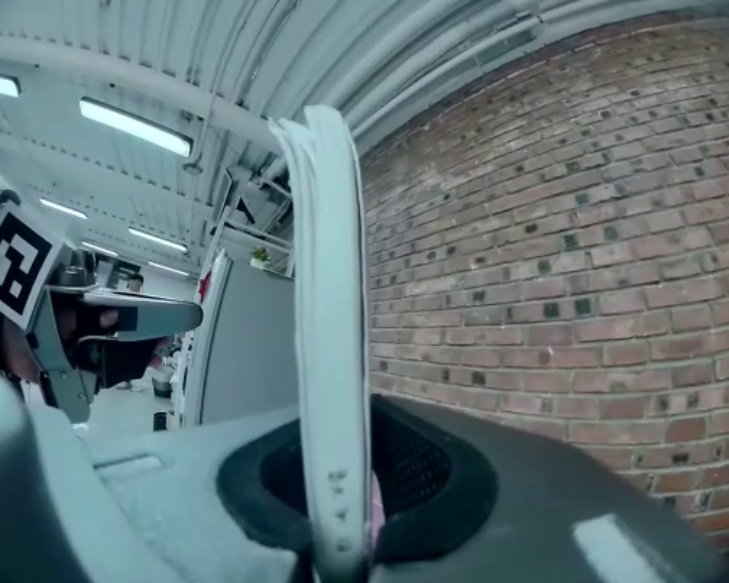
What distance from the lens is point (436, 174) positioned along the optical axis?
87.3 centimetres

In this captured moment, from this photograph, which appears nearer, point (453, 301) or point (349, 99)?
point (453, 301)

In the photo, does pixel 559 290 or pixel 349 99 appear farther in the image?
pixel 349 99

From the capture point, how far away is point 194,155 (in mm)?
1490

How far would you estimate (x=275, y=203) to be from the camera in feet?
6.93

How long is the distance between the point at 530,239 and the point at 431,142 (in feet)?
2.40

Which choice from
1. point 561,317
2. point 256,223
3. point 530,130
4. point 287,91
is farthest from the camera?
point 256,223

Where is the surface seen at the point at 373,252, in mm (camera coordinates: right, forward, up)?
(46, 1050, 189)

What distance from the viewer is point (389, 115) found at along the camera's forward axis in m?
1.12

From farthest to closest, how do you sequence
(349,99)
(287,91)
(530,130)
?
(287,91), (349,99), (530,130)

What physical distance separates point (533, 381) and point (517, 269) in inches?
11.98

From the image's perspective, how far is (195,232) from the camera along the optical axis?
3.41 meters

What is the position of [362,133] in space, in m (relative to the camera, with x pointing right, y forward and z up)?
(-0.012, 1.280, 1.056)

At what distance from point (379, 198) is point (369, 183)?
0.21m

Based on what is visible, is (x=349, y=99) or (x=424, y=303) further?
(x=349, y=99)

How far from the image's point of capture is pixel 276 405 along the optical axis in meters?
0.93

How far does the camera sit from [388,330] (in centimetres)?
85.9

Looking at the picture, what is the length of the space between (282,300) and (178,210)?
343.9 centimetres

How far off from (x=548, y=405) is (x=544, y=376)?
72mm

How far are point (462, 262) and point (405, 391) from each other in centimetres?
48.1

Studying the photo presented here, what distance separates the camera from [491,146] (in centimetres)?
68.9

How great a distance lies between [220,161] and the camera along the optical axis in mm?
1933

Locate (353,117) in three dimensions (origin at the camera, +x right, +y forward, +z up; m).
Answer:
(-0.063, 1.113, 1.044)
